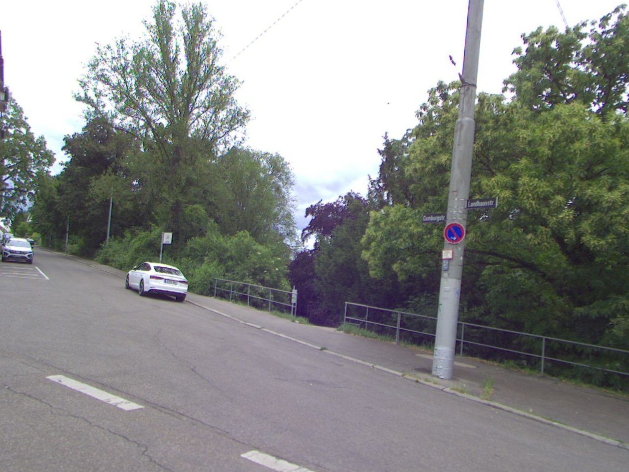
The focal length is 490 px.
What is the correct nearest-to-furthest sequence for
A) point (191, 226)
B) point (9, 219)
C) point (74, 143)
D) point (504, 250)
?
point (504, 250) < point (191, 226) < point (74, 143) < point (9, 219)

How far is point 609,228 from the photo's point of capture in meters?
9.57

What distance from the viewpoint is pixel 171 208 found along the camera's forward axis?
35328 mm

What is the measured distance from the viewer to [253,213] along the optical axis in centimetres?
3856

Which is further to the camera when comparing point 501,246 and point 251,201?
point 251,201

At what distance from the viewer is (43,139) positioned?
212 ft

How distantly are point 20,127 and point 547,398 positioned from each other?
7295 cm

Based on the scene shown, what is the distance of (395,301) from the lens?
2061 cm

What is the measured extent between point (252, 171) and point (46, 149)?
130 ft

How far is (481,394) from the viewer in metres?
8.92

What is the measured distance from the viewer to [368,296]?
21.0 metres

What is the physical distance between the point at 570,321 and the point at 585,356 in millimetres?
1466

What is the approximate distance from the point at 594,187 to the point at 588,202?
290mm

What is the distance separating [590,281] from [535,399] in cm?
371

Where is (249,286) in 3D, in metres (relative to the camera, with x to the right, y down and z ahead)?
(-2.74, 2.07, 20.72)

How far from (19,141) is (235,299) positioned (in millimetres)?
63532

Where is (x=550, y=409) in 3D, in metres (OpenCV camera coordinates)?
(4.11, 2.91, 8.49)

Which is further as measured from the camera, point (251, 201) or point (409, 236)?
point (251, 201)

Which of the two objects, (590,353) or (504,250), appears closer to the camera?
(590,353)

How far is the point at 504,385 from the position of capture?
10.0 meters

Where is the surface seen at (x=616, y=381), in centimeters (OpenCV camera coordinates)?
(666, 311, 1083)

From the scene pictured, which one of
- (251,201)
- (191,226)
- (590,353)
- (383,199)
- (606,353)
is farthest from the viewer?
(251,201)

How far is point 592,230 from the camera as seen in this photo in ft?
30.7
